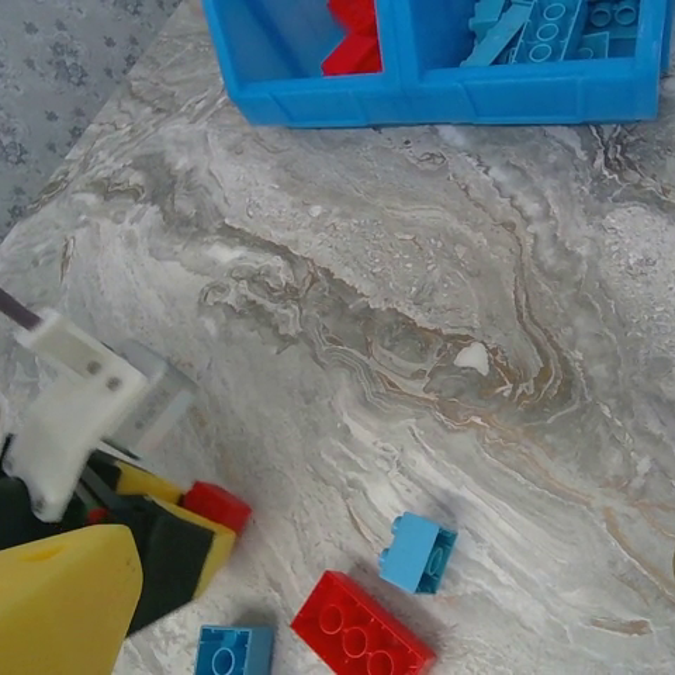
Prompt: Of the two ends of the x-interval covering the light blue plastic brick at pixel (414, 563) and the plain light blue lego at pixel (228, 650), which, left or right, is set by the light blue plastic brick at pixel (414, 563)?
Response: right

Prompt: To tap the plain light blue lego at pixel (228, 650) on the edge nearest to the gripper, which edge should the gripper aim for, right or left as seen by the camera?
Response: right

